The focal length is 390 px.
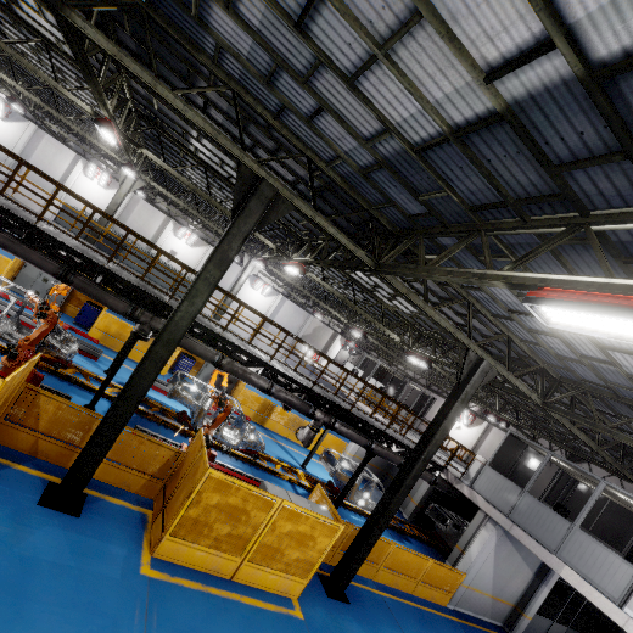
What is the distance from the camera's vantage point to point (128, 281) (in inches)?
474

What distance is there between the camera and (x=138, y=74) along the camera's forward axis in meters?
7.39

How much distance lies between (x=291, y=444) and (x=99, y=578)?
15931 millimetres

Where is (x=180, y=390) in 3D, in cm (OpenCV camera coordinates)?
(-502, 277, 1419)

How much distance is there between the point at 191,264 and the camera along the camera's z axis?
121 ft

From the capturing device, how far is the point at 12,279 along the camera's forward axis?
18.5 metres

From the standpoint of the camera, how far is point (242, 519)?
8.59 meters

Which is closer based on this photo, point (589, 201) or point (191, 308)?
point (589, 201)

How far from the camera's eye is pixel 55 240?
1129cm

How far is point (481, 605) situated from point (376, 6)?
19.3 meters

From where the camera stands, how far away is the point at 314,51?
5.68m

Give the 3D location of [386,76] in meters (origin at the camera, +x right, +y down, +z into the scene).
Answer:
(0.91, -3.12, 5.37)

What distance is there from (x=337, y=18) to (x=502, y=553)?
699 inches

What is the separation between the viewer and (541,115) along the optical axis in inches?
175

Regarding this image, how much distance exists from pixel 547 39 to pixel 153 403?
15526mm

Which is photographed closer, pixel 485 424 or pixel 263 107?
pixel 263 107

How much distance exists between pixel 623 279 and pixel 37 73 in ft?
54.7

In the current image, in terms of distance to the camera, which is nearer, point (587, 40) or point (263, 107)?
point (587, 40)

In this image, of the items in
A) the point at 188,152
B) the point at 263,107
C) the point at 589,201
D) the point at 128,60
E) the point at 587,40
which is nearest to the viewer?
the point at 587,40

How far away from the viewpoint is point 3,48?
1262 centimetres

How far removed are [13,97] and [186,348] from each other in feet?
68.9

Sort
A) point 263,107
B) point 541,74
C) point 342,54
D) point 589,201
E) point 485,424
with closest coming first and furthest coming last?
point 541,74, point 589,201, point 342,54, point 263,107, point 485,424

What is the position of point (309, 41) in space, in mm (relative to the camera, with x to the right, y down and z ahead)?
(-95, -3696, 5590)
